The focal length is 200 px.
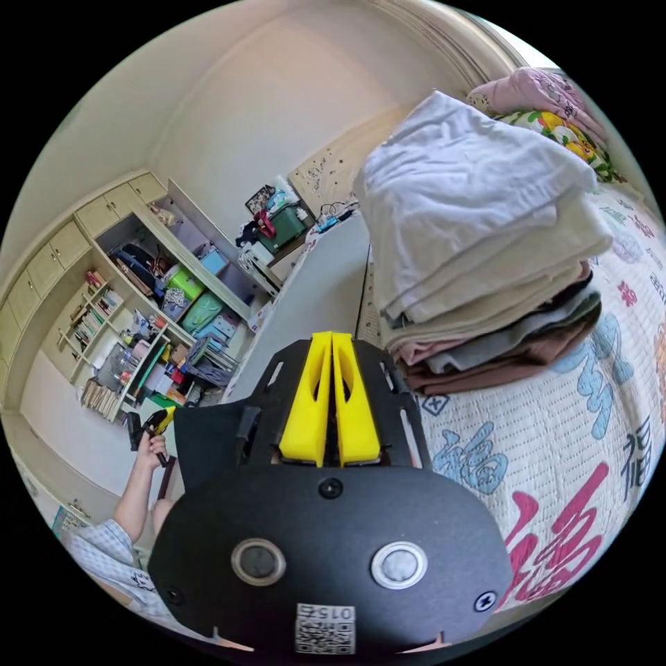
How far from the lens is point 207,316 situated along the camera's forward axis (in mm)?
3284

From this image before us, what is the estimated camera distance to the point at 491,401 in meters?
0.288

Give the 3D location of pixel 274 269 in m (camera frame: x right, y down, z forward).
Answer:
(-0.981, -1.112, 2.936)

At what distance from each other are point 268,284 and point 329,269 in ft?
8.402

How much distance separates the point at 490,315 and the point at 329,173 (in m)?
3.260

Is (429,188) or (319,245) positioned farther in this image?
(319,245)

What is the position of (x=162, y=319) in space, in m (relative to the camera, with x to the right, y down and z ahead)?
(-2.960, -0.341, 2.587)

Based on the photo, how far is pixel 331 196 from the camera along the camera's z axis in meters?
2.595

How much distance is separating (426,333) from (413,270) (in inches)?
4.86

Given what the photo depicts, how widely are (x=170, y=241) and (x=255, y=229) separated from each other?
71.50 inches

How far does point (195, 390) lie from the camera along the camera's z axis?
3442mm

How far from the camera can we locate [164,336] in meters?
2.601

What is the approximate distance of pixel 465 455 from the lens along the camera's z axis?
0.264m

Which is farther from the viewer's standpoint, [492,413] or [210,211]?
[210,211]

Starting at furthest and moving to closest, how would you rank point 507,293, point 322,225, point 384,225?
point 322,225
point 384,225
point 507,293

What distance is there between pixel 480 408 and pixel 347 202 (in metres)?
2.687

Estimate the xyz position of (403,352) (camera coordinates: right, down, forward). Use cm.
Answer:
(14.3, 2.8, 40.2)

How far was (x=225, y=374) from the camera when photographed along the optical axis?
2.944 m

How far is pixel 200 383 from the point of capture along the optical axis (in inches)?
136.62

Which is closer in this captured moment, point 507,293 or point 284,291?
point 507,293

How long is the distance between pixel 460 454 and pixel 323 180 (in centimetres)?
346.1

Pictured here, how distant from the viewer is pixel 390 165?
35.3cm

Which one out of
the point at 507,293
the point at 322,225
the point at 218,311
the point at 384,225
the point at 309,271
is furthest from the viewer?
the point at 218,311
